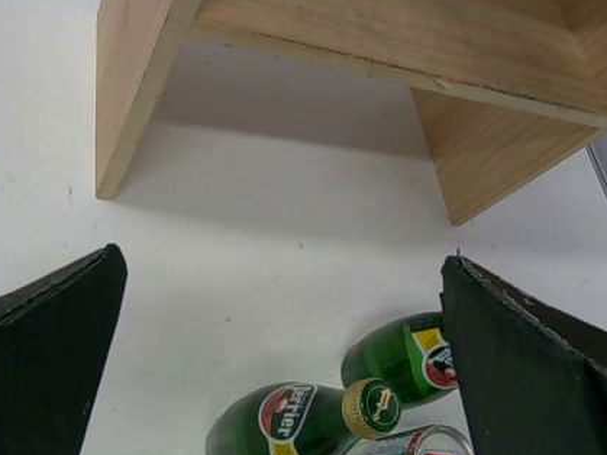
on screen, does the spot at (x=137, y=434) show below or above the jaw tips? below
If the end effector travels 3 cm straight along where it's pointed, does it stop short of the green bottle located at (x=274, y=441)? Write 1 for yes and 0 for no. 0
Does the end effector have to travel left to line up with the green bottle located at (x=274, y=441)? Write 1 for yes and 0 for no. 1
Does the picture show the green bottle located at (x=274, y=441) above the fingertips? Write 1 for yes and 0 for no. 0
